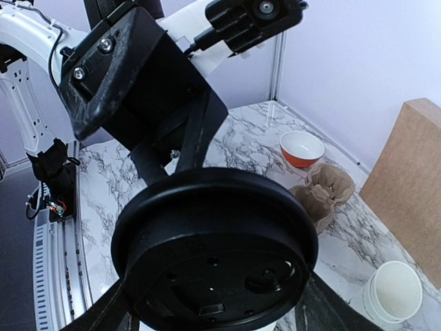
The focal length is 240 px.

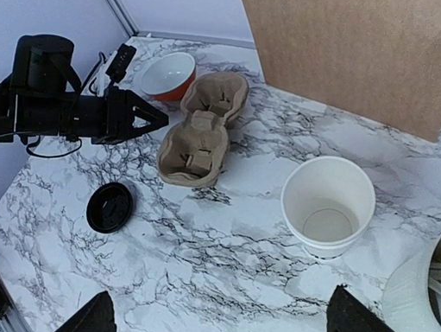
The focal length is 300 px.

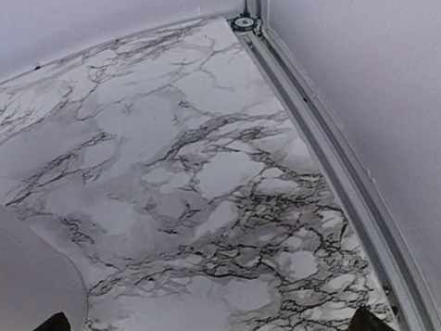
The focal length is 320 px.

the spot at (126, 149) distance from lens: 29.2 cm
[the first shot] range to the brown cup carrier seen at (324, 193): 43.7 cm
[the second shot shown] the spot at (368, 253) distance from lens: 33.1 cm
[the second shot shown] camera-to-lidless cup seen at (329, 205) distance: 34.9 cm
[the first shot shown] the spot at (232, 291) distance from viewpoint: 8.0 cm
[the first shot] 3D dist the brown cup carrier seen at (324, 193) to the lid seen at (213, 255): 42.8 cm
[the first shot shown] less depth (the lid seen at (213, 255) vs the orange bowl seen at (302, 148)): the lid
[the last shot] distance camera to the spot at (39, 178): 28.1 cm
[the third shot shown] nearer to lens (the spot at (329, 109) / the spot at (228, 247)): the spot at (228, 247)
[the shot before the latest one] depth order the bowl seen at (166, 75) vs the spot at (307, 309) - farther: the bowl seen at (166, 75)
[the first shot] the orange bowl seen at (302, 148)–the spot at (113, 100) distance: 59.1 cm
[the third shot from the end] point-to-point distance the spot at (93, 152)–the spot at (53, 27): 46.9 cm
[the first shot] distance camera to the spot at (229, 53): 13.8 cm
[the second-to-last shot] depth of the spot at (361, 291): 31.1 cm
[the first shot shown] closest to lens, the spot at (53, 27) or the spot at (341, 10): the spot at (53, 27)
